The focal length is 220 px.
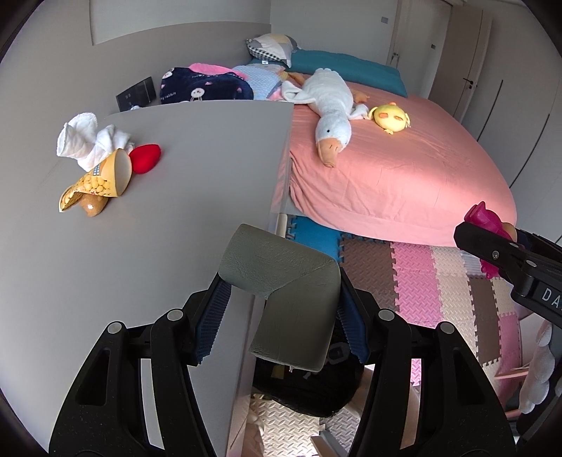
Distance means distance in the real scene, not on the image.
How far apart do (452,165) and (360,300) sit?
116.1 centimetres

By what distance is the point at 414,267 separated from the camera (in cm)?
97.8

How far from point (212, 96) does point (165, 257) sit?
517 millimetres

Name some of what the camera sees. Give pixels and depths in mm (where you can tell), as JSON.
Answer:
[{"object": "grey foam corner guard", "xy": [292, 299], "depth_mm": 88}, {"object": "pink bed", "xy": [404, 176], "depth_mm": 763}, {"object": "yellow snack wrapper", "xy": [97, 185], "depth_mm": 157}, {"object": "white cloth", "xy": [88, 141]}]

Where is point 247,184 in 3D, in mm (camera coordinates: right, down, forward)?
(-36, -41, 219)

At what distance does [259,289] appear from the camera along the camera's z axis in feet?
0.309

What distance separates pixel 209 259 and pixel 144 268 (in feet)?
0.195

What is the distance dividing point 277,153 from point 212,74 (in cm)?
51.7

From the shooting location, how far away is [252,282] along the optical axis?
96 mm

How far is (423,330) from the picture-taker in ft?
0.218

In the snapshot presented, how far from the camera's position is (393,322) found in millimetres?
68

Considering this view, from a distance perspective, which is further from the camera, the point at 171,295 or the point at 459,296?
the point at 459,296

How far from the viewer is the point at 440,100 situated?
2.031 metres

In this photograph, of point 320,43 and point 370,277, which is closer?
point 370,277

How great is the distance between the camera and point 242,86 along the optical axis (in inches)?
20.76

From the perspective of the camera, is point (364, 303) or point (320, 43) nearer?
point (364, 303)

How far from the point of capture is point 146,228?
178 mm

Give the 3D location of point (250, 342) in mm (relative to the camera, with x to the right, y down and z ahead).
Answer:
(-22, 82, 135)
